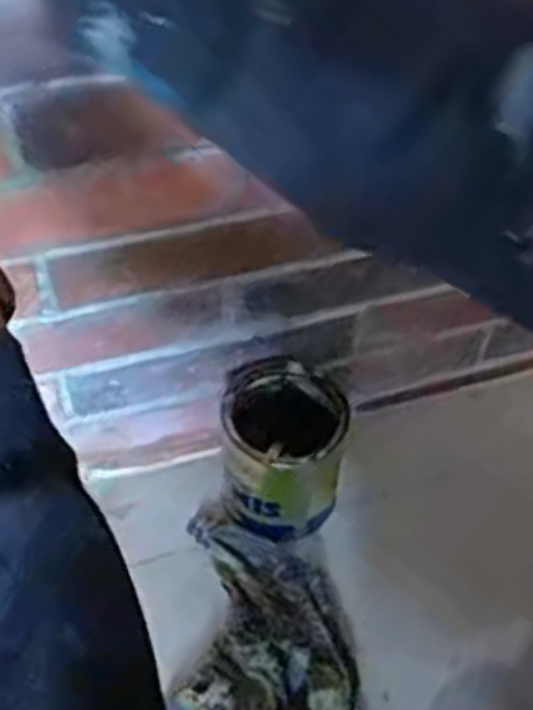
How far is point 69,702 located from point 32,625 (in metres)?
0.028

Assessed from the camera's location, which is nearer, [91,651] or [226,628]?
[91,651]

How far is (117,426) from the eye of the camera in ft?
2.563

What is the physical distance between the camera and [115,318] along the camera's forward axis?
2.294 ft

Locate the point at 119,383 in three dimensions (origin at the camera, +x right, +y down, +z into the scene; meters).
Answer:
(-0.115, 0.023, 0.753)

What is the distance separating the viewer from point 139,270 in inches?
26.32

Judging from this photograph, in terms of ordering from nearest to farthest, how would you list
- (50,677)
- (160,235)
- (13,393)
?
(50,677)
(13,393)
(160,235)

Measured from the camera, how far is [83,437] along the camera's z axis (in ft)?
2.543

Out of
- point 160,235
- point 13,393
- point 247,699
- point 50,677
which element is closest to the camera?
point 50,677

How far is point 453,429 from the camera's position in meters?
0.862

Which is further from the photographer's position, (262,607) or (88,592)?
(262,607)

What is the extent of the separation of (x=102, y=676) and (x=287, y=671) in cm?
41.8

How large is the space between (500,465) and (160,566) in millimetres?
320

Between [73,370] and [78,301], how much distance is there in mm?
75

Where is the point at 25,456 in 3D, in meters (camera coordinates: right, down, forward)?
(-0.083, 0.035, 0.331)

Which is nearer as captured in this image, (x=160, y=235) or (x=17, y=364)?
(x=17, y=364)

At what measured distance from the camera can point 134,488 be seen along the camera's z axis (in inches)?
32.13

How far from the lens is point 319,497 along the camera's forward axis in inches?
30.95

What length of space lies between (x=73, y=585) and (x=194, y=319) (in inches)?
16.25

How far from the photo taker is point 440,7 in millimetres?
318

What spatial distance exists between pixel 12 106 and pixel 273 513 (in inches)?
14.60

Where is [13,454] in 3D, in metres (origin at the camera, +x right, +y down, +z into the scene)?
(-0.086, 0.034, 0.326)

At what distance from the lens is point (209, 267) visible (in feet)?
2.249
